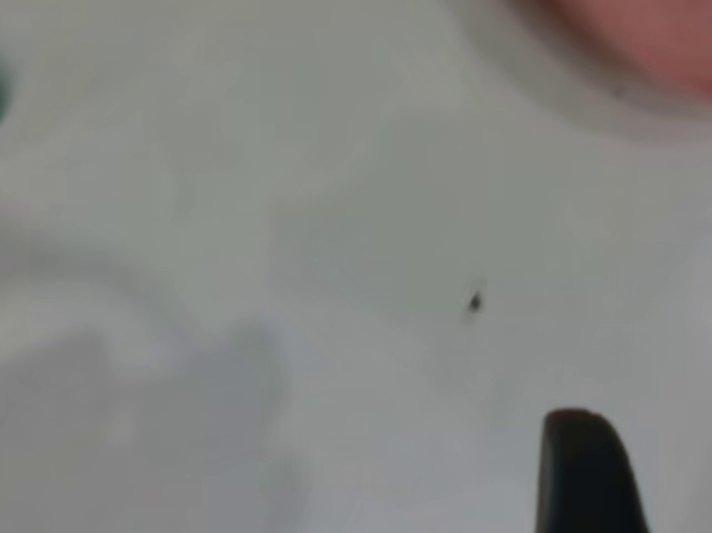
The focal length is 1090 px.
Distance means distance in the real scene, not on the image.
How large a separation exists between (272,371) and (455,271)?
0.208 feet

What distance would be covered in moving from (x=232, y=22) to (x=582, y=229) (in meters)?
0.126

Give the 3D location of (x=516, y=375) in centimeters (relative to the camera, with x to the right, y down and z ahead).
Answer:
(4.8, 3.2, 32.5)

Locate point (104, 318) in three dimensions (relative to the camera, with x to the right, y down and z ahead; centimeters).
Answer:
(-6.1, 1.3, 27.0)

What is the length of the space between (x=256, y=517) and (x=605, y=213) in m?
0.144

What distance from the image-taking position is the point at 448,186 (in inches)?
12.45

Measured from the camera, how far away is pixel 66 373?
0.266 metres

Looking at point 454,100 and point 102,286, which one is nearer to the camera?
point 102,286

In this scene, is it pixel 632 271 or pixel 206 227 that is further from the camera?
pixel 632 271

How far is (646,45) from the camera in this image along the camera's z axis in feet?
1.134

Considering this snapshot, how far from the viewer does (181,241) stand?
0.916 feet

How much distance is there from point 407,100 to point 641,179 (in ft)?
0.290

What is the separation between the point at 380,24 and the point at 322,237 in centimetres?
6.4

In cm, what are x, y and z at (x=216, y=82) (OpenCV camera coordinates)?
(-3.6, -4.8, 28.5)

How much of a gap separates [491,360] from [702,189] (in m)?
0.101

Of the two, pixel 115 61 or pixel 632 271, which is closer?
pixel 115 61

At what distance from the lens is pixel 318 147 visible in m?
0.297

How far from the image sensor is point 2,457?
259 millimetres

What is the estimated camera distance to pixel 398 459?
30.6 centimetres

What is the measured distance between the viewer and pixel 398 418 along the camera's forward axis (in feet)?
1.004

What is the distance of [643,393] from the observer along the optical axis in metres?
0.347
